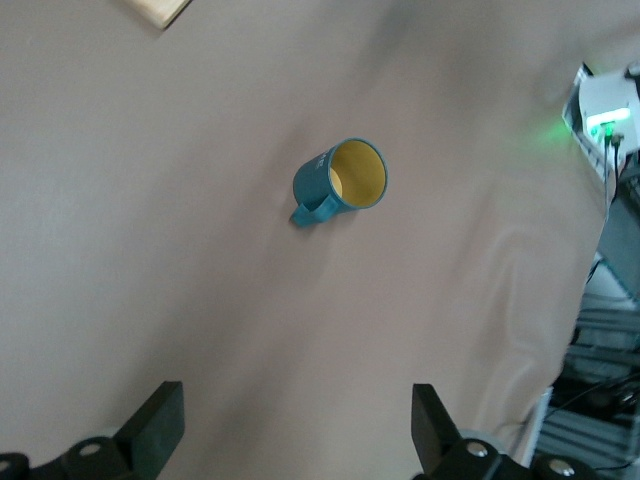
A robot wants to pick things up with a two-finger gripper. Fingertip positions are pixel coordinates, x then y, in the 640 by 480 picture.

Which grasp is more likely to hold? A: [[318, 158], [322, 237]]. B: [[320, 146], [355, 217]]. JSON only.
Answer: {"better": "B", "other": "finger_hits_object"}

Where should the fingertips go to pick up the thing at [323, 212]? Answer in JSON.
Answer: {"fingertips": [[331, 141], [356, 215]]}

